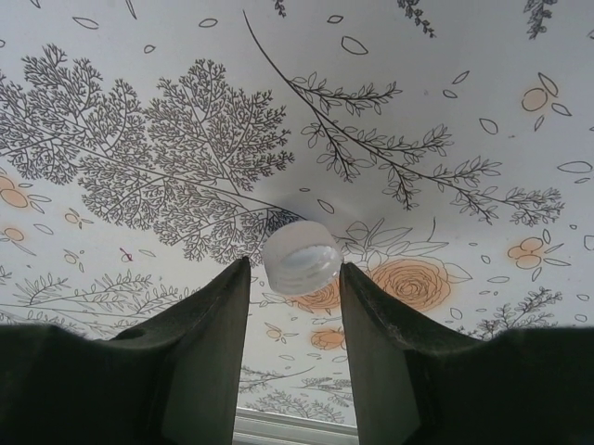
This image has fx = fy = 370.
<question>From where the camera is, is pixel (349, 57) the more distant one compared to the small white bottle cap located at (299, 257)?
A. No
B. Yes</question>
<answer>A.</answer>
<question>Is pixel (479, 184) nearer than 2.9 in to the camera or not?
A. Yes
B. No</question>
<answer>B.</answer>
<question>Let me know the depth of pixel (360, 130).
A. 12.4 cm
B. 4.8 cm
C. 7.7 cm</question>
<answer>A.</answer>
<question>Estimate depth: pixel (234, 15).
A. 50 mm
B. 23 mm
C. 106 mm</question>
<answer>C.</answer>
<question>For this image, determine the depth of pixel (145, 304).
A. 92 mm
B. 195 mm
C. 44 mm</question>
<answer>B.</answer>
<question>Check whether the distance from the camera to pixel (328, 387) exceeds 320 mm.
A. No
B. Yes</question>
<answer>A.</answer>
